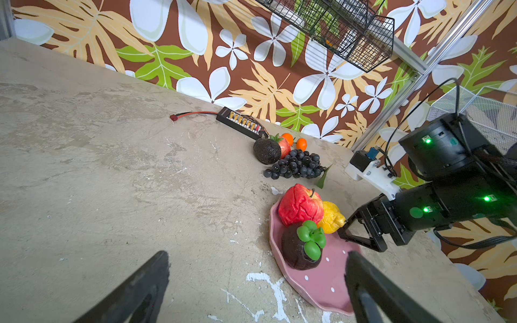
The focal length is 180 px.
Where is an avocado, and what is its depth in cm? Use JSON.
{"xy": [266, 147], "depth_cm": 42.2}
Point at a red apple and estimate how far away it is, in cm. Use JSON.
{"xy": [300, 207], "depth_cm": 28.8}
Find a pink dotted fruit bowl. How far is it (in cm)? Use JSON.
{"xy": [318, 283], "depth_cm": 27.2}
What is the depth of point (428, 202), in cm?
25.3
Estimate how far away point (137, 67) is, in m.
0.510
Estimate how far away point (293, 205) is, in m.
0.293
